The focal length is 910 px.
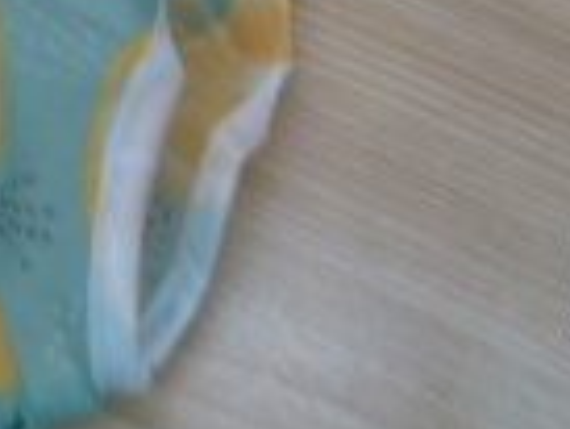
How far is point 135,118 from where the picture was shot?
15.0cm

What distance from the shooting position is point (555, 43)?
0.174 metres

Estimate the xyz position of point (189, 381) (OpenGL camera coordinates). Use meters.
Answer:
(-0.016, -0.027, -0.153)

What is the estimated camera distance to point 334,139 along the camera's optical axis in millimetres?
167

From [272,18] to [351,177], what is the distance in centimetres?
3.5

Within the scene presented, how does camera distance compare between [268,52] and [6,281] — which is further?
[268,52]

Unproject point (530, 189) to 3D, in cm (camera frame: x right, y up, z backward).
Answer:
(4.3, 0.5, -16.5)

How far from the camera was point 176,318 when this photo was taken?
0.155 m

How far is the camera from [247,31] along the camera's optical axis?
17.2 centimetres

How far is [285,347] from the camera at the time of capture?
155 mm

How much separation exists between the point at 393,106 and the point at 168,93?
0.140ft

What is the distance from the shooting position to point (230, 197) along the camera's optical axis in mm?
162

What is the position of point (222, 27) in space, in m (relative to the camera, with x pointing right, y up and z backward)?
(-0.012, 0.036, -0.172)

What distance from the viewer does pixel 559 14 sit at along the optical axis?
0.175 m

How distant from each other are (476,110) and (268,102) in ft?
0.125

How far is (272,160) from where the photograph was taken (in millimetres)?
165

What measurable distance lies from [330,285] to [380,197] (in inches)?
0.72

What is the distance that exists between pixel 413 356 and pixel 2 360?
6.7 cm
